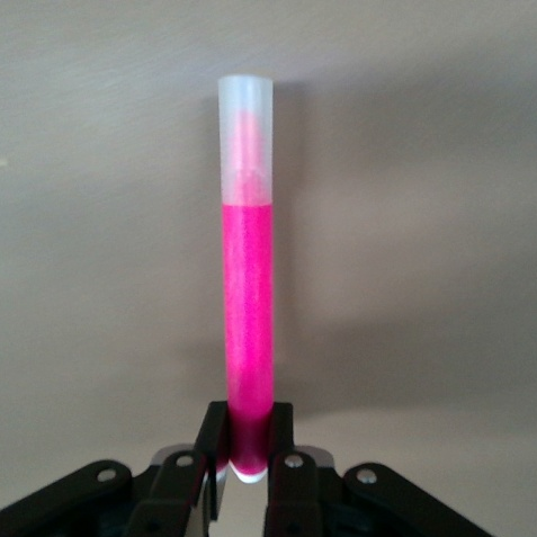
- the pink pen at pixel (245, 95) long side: 12.9cm
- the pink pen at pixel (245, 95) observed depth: 11.9cm
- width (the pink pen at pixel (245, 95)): 1.5cm
